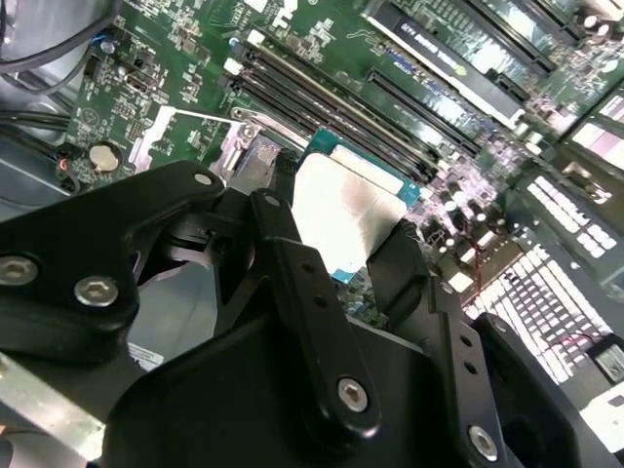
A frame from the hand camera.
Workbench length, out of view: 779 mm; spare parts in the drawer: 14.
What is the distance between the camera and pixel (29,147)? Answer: 291 mm
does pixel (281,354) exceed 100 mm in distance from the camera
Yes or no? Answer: no
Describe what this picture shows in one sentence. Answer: A black robotic gripper holds a computer processor above a green circuit board with long dark slots and cables nearby.
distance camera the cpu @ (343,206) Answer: 144 mm
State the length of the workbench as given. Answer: 779 mm
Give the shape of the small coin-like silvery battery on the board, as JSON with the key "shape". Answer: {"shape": "round"}
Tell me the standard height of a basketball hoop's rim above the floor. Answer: 10 feet (about 3.05 m)
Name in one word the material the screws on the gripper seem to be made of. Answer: Metal
